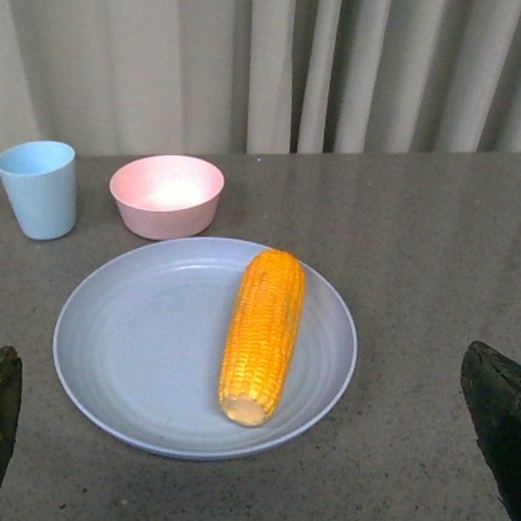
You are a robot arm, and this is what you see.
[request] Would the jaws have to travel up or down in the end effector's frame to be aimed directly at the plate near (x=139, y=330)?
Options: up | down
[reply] down
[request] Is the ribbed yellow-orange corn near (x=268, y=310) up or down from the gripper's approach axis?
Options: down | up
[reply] down
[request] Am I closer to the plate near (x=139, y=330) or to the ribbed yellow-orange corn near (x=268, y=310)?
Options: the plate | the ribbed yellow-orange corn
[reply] the ribbed yellow-orange corn
